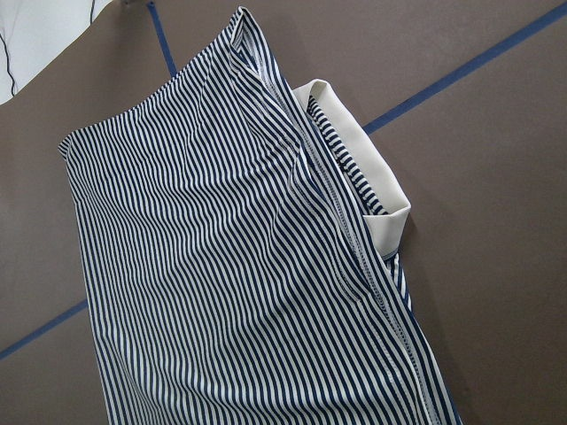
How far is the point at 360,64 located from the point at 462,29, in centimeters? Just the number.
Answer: 9.1
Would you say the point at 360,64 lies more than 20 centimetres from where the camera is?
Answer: Yes.
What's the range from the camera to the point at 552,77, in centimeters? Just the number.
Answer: 30.9
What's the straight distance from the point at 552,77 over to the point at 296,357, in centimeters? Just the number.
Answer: 29.7
